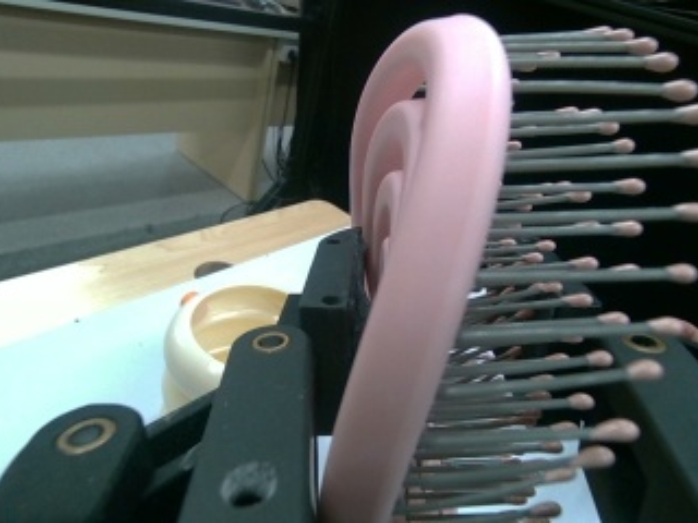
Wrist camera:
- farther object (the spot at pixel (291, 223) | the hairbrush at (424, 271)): The spot at pixel (291, 223)
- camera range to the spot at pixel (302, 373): 0.07 meters
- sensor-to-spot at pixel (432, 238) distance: 0.05 meters
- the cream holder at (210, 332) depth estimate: 0.33 meters
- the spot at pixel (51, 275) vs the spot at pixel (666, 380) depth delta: 0.40 meters
